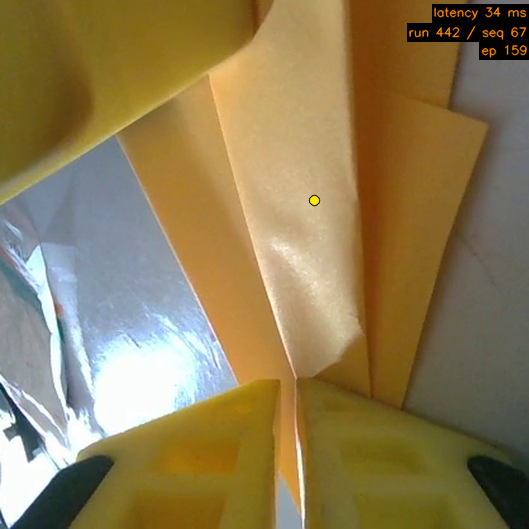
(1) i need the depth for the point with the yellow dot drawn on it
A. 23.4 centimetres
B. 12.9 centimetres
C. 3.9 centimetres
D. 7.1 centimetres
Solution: D
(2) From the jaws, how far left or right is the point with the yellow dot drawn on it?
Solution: 0.3 centimetres right
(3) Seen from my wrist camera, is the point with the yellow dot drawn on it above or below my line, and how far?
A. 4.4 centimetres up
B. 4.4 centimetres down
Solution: A
